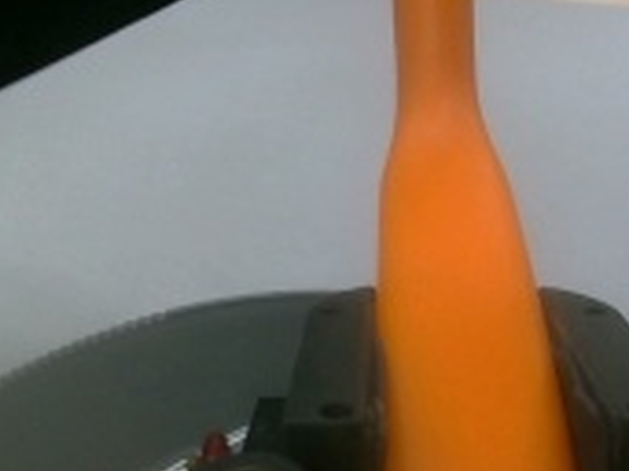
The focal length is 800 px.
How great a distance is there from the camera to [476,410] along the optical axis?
0.284ft

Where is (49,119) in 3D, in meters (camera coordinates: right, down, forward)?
(-0.129, -0.056, 0.413)

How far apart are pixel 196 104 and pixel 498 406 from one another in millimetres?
327

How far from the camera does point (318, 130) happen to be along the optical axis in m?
0.348

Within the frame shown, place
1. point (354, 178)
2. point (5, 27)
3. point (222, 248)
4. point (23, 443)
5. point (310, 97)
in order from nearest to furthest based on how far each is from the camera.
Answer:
point (23, 443)
point (222, 248)
point (354, 178)
point (310, 97)
point (5, 27)

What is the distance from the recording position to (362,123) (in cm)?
34.4

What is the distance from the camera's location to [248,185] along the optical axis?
319 millimetres

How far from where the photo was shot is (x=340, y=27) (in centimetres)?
44.6

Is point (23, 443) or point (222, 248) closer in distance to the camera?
point (23, 443)

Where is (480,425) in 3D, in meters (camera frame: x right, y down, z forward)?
(0.018, 0.021, 0.085)

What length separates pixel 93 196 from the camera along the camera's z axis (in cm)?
33.6

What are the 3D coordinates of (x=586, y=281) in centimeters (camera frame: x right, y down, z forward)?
(8.1, 1.4, 23.0)

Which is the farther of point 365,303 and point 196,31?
point 196,31

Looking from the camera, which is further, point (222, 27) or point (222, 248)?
point (222, 27)

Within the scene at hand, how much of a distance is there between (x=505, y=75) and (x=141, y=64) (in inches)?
7.99

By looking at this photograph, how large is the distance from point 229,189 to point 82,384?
13.5cm

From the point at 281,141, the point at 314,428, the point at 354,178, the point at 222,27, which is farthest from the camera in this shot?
the point at 222,27

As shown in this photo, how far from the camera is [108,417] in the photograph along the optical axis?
0.200 meters

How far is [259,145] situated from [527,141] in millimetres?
112

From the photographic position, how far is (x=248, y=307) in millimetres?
209

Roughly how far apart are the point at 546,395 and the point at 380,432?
2.0cm

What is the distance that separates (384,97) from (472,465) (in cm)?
29.3

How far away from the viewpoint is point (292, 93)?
0.384 metres
